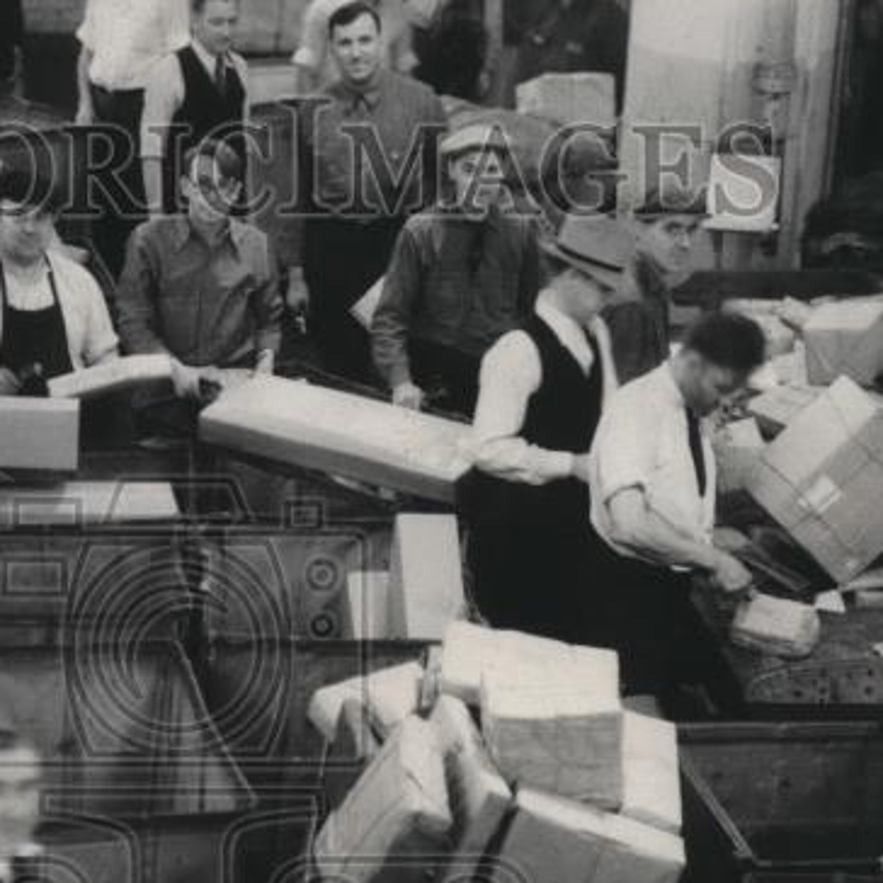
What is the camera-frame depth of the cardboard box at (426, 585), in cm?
742.2
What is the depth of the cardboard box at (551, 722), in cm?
621.1
